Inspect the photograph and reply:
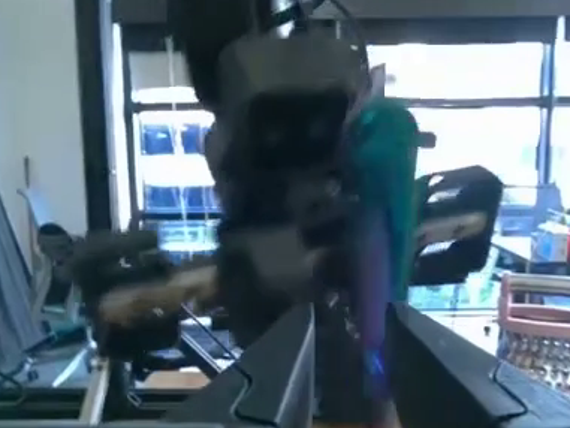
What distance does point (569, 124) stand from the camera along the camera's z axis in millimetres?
3703

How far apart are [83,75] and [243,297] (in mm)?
643

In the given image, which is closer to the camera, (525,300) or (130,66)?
(525,300)

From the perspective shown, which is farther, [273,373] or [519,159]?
[519,159]

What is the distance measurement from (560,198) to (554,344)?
3.21 meters

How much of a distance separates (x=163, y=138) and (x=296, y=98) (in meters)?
4.15

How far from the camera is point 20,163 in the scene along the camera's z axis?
343.3 cm

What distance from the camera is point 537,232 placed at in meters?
2.39

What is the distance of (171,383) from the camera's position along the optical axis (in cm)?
87.8

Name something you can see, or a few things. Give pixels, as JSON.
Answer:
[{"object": "utensil", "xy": [379, 192]}]

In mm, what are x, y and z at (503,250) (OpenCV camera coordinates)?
(1216, 203, 2621)

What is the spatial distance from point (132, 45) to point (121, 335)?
439.5cm

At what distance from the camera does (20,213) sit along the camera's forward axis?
3.29 meters

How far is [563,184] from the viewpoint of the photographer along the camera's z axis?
146.47 inches

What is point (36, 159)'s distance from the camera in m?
3.49

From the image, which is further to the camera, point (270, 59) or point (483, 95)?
point (483, 95)

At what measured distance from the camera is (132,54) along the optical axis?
4162mm

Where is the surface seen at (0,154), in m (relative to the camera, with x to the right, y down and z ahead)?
(-1.900, -0.393, 3.349)
